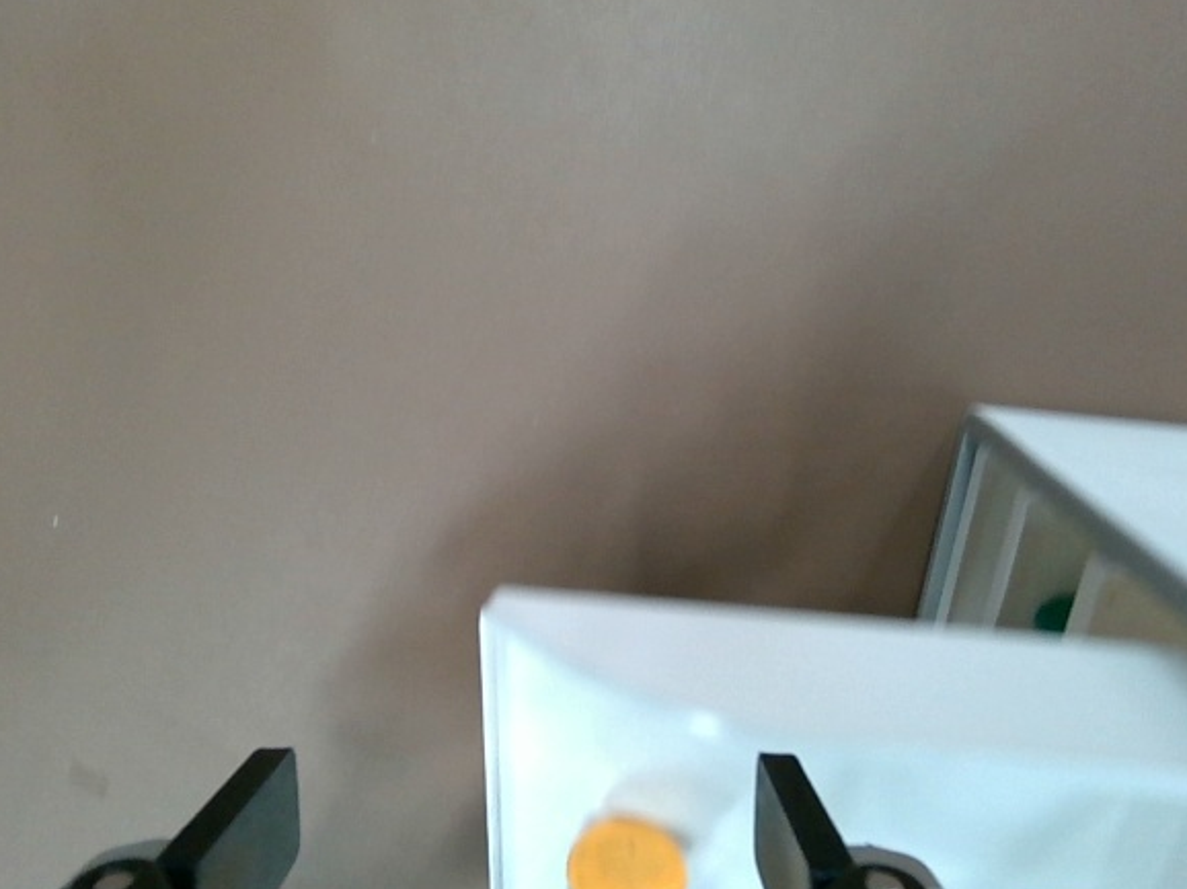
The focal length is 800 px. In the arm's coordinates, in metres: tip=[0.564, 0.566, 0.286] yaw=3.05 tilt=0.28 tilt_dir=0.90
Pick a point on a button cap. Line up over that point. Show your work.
Button cap: at (627, 867)
Going straight down, the gripper lands at: (643, 411)
Gap right in the picture ≈ 0.013 m, ignoring height (the point only appears left of the landing spot because of the viewpoint)
Gap up in the picture ≈ -0.091 m
Picture right, in the arm's axes = (cos(yaw), sin(yaw)) = (cos(3.05), sin(3.05)) = (-0.996, 0.091)
Picture up, in the arm's axes = (-sin(yaw), cos(yaw)) = (-0.091, -0.996)
Move = gap right × picture right + gap up × picture up = 0.013 × (-0.996, 0.091) + (-0.091) × (-0.091, -0.996) = (-0.005, 0.092) m
Goal = tip + move = (0.564, 0.566) + (-0.005, 0.092) = (0.559, 0.658) m
Length of the move = √((-0.005)² + 0.092²) = 0.092 m
Already lined up (within 0.02 m)? 0.092 ≥ 0.02, so no
